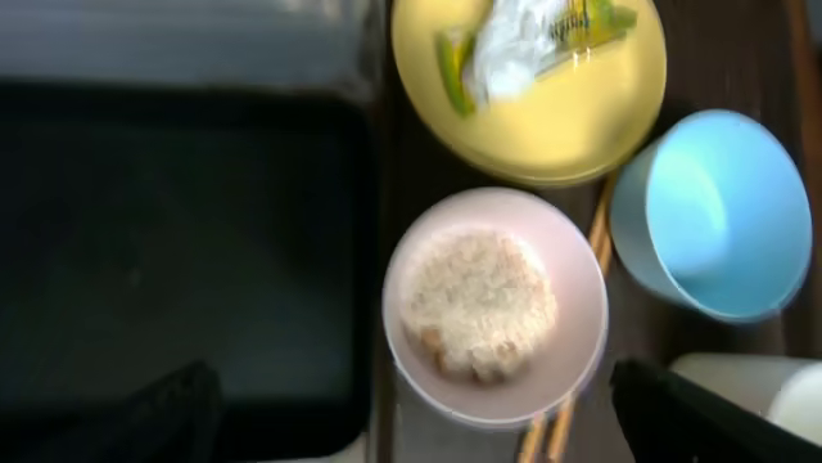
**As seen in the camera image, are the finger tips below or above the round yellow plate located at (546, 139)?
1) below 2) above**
1

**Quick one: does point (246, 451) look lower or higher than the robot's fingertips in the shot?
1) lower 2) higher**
1

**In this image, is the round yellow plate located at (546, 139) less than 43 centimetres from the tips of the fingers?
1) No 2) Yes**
2

